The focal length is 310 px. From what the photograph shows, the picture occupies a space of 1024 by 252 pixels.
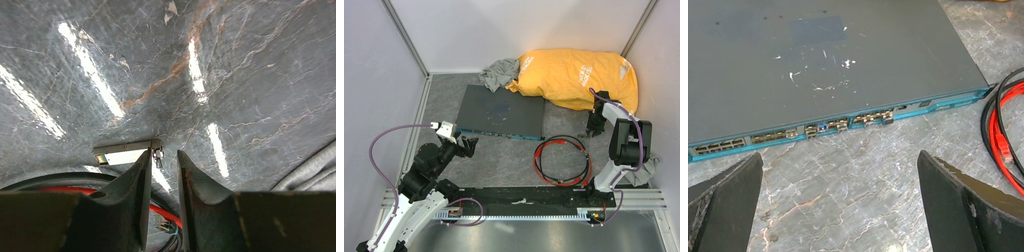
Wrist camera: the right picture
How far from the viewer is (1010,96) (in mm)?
488

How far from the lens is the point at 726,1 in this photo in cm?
45.0

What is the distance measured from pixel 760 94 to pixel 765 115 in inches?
1.26

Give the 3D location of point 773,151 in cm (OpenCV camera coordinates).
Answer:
(-10.9, 3.4, 39.7)

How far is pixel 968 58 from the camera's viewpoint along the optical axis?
1.533ft

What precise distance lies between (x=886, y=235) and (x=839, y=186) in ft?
0.27

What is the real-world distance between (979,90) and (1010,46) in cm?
17.9

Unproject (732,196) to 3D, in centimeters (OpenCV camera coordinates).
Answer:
(-4.4, 2.5, 10.6)

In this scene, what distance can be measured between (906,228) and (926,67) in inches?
8.90

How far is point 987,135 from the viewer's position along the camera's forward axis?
17.96 inches

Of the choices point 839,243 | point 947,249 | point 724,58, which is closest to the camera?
point 947,249

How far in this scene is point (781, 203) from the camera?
1.207ft

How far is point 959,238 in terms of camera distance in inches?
3.85

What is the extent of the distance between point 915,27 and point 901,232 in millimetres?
306

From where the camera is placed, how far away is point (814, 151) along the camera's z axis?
406 mm

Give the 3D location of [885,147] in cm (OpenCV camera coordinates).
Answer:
(4.0, 3.0, 42.5)

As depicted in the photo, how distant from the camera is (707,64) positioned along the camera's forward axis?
0.39 meters

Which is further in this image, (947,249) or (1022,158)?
(1022,158)

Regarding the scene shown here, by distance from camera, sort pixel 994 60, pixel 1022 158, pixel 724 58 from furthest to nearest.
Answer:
pixel 994 60
pixel 1022 158
pixel 724 58

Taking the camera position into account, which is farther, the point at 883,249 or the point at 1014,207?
the point at 883,249

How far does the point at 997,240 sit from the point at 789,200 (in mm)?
325

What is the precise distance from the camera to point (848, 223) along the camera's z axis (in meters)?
0.37

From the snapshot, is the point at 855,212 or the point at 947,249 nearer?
the point at 947,249
